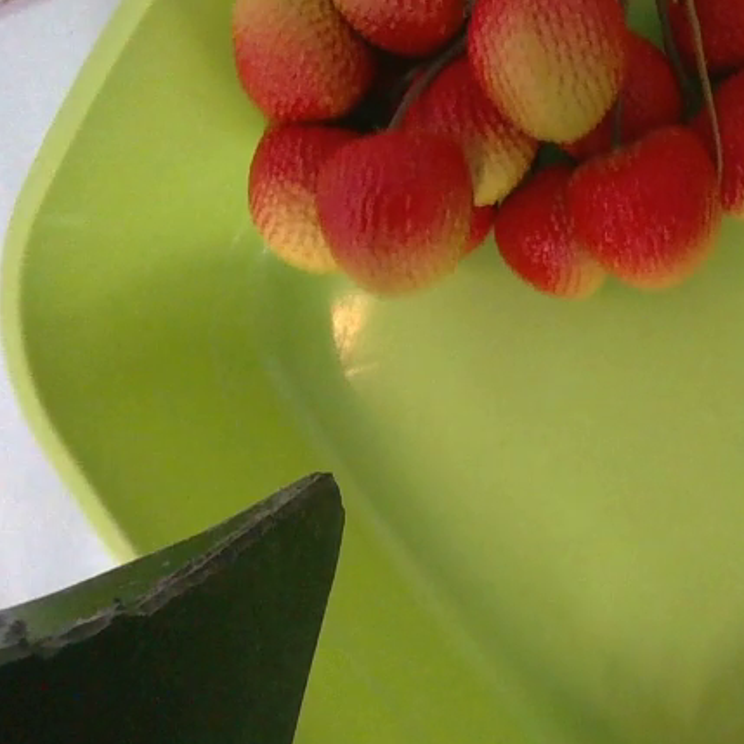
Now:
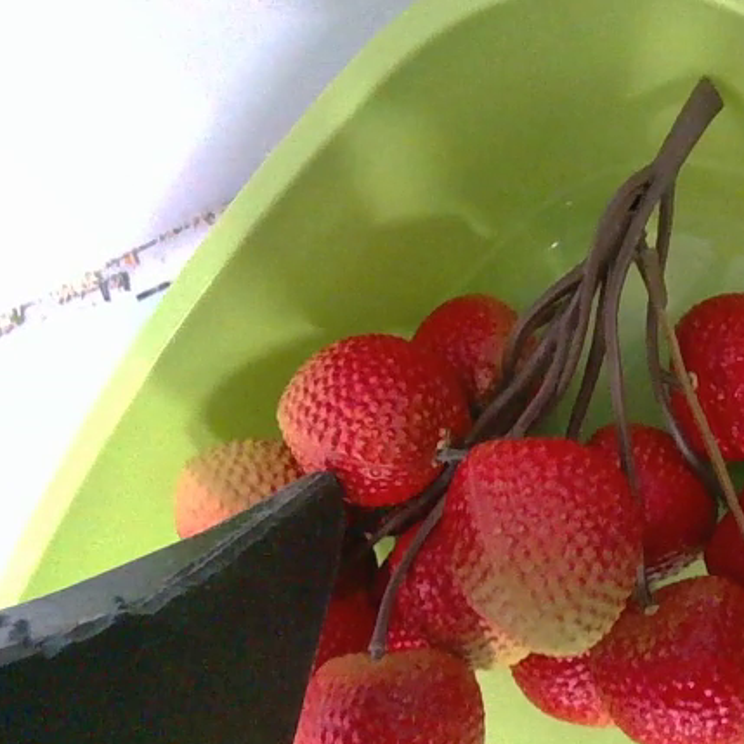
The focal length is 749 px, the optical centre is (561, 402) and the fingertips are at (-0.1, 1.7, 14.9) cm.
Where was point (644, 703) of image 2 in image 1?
[608, 206]
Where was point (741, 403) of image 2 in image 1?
[724, 10]
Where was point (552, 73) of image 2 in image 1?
out of view
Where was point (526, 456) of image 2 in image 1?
out of view
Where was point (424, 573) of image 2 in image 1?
[442, 88]
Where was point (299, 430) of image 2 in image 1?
out of view
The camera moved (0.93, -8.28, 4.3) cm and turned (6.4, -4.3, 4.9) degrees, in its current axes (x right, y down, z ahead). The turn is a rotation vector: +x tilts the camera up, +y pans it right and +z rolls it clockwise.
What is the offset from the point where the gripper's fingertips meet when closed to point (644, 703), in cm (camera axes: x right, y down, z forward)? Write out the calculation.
In image 1: (608, 206)
Lens distortion: small
Without the rotation = (608, 206) rotated by (-6.4, 4.3, -4.9) degrees = (650, 287)
Shift in y = 287 - 703 = -416 px
Pixels from centre = 287 - 402 = -115 px
Depth = (focal length * move down - pixels from centre * move ahead) / shift = (749 * (-8.28) - (-115) * 4.3) / (-416) = (-6201.72 - (-494.5)) / (-416) = -5707.22 / (-416) = 13.7 cm
Right of the camera = (x - centre x) * depth / focal length = (644 - 561) * 13.7 / 749 = 1.5 cm
Down from the camera = (y - centre y) * depth / focal length = (703 - 402) * 13.7 / 749 = 5.5 cm
Offset = (right, down, depth) - fingertips = (1.5, 5.5, 13.7) - (-0.1, 1.7, 14.9) = (1.6, 3.8, -1.2) cm
Would closing now pinch that exact spot? maybe
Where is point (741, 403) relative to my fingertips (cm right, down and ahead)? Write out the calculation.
In image 1: (724, 10)
Lens distortion: small
Without the rotation = (724, 10) rotated by (-6.4, 4.3, -4.9) degrees = (744, 91)
Shift in y = 91 - 403 = -312 px
Pixels from centre = 91 - 402 = -311 px
Depth = (focal length * move down - pixels from centre * move ahead) / shift = (749 * (-8.28) - (-311) * 4.3) / (-312) = (-6201.72 - (-1337.3)) / (-312) = -4864.42 / (-312) = 15.6 cm
Right of the camera = (x - centre x) * depth / focal length = (741 - 561) * 15.6 / 749 = 3.7 cm
Down from the camera = (y - centre y) * depth / focal length = (403 - 402) * 15.6 / 749 = 0.0 cm
Offset = (right, down, depth) - fingertips = (3.7, 0.0, 15.6) - (-0.1, 1.7, 14.9) = (3.8, -1.7, 0.7) cm
Would closing now pinch that exact spot? no
